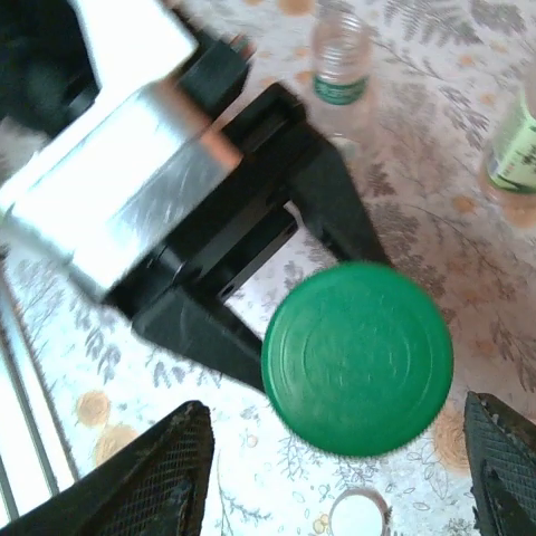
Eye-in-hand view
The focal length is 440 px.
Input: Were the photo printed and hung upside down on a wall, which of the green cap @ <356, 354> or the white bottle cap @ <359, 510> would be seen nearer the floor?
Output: The green cap
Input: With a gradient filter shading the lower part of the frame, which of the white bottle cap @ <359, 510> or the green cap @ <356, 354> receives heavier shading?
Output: The white bottle cap
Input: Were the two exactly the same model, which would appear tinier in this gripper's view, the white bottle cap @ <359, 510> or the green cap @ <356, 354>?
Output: The white bottle cap
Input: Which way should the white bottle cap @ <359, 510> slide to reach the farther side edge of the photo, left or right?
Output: Left
